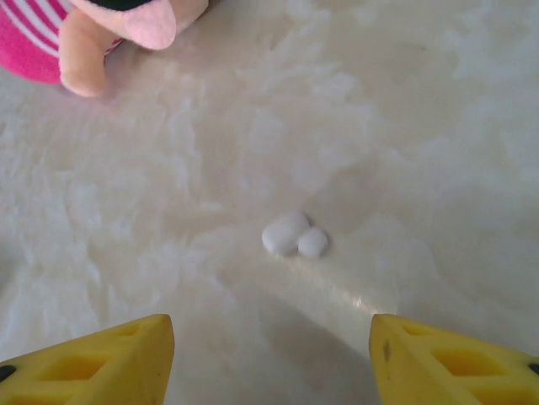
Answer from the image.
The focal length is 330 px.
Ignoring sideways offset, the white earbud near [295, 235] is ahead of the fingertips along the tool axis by 0.060 m.
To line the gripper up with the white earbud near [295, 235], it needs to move 0.011 m right.
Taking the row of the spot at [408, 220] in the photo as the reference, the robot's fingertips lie below it.
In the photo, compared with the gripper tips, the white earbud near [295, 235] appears higher.
